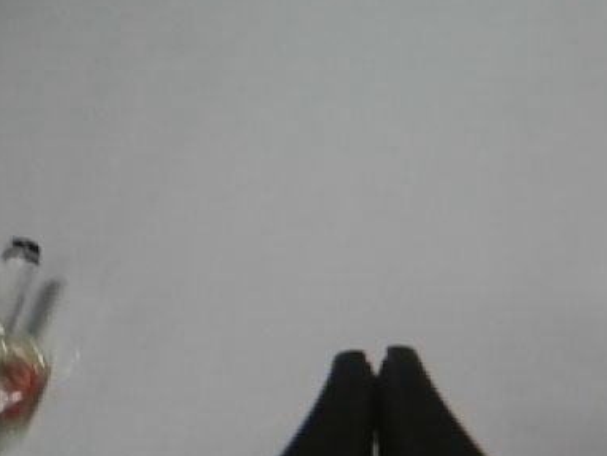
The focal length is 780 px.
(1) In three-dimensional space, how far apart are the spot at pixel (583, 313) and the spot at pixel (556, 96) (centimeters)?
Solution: 8.1 cm.
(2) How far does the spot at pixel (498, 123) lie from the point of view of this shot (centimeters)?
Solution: 27.2 cm.
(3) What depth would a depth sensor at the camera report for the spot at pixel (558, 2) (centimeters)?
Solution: 28.2 cm.
